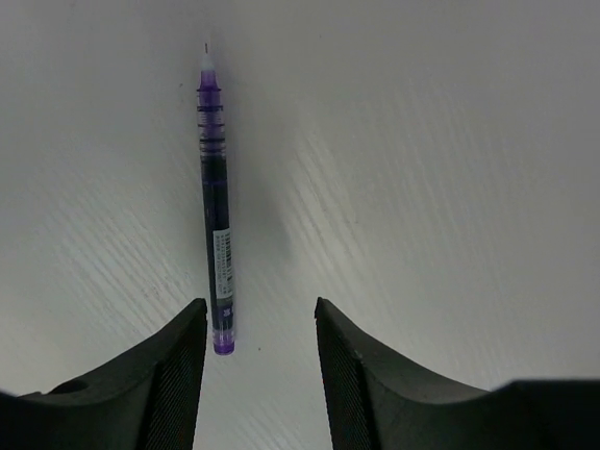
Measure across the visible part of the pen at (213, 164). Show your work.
True span ≈ 12.6 cm
Endpoints: (205, 44), (226, 355)
Span in the image = sqrt((226 - 205)^2 + (355 - 44)^2) = 312 px
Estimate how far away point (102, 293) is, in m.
0.174
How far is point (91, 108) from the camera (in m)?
0.147
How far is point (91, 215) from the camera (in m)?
0.161
